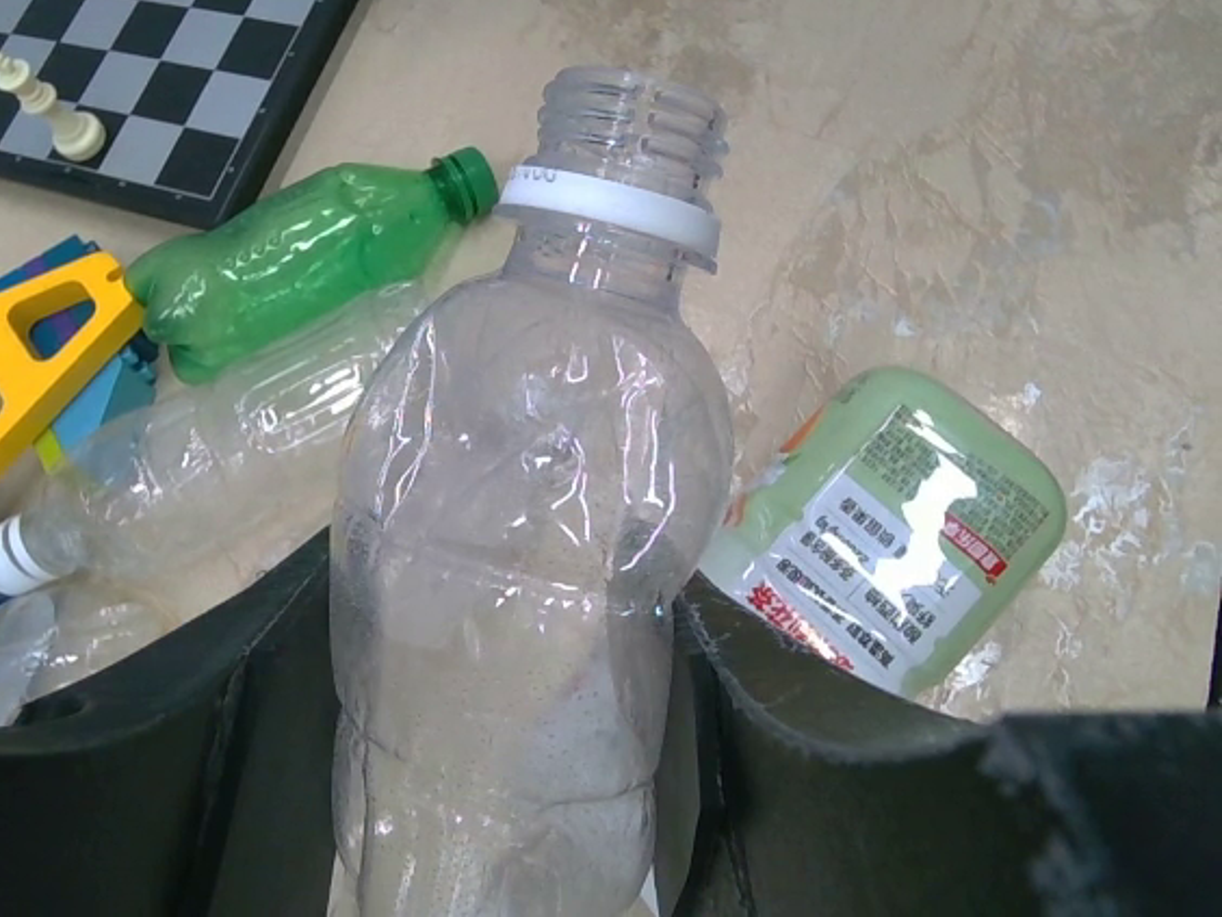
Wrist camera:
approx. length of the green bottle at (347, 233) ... 0.159 m
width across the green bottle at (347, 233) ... 0.052 m
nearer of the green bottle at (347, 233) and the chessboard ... the green bottle
